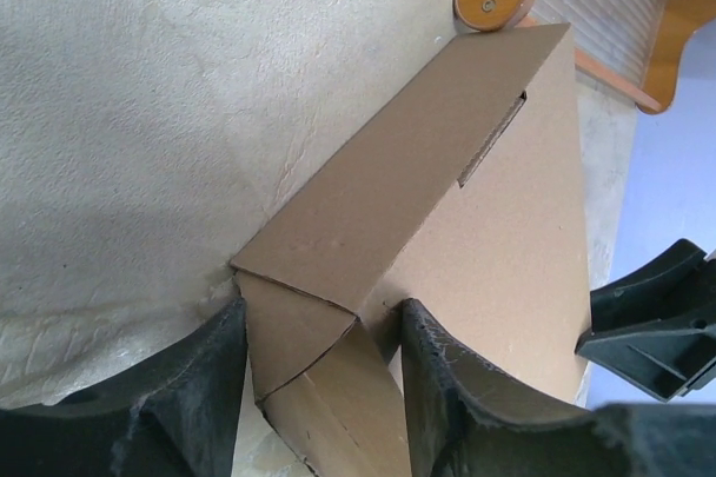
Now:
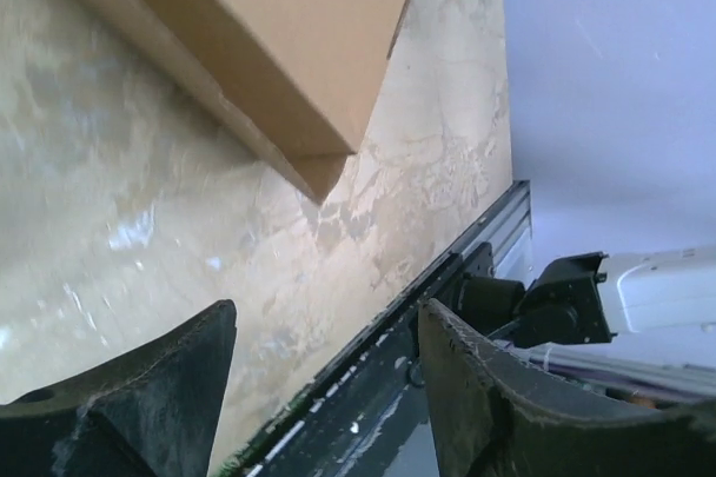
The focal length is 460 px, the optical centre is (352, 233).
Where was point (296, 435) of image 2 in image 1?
out of view
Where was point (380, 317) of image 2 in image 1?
out of view
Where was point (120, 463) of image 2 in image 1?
on the gripper
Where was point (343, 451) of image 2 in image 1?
out of view
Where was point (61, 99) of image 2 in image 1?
out of view
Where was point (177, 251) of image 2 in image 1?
out of view
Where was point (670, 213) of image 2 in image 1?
out of view
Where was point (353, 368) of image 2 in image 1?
out of view
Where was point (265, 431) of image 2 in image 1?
out of view
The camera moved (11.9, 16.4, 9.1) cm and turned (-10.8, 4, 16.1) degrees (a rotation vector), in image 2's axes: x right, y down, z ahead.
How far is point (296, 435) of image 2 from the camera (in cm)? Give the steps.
Match in image 1: out of view, so can't triangulate
Depth by eye ≈ 29.6 cm
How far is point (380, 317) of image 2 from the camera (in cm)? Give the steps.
Match in image 1: out of view, so can't triangulate
Depth by eye ≈ 38.1 cm
